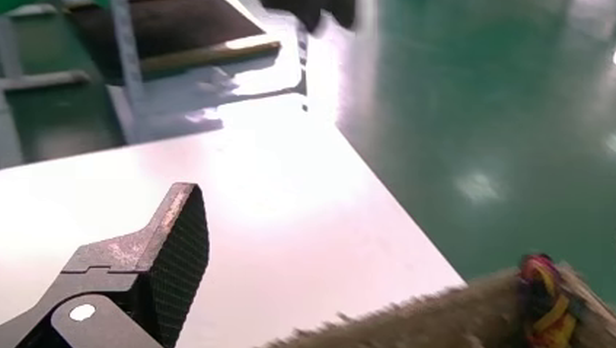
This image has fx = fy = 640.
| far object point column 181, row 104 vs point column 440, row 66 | point column 440, row 66 |
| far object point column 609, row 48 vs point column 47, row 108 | point column 609, row 48 |
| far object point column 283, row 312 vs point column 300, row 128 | point column 300, row 128 |
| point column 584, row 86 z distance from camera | 2.8 meters |
